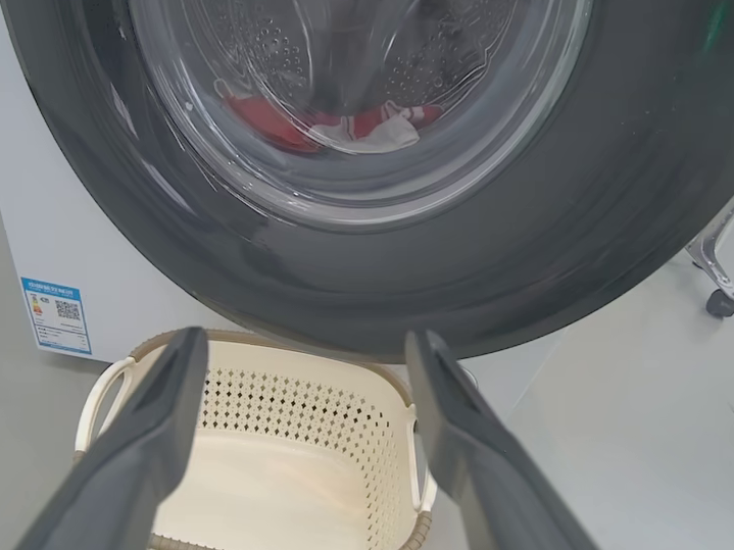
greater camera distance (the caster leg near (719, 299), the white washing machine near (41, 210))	the caster leg
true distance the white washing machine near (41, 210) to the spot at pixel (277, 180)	24 cm
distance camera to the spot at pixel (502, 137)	40 cm
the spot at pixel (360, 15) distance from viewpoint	41 cm
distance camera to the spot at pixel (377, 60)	43 cm
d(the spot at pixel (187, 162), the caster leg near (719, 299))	112 cm
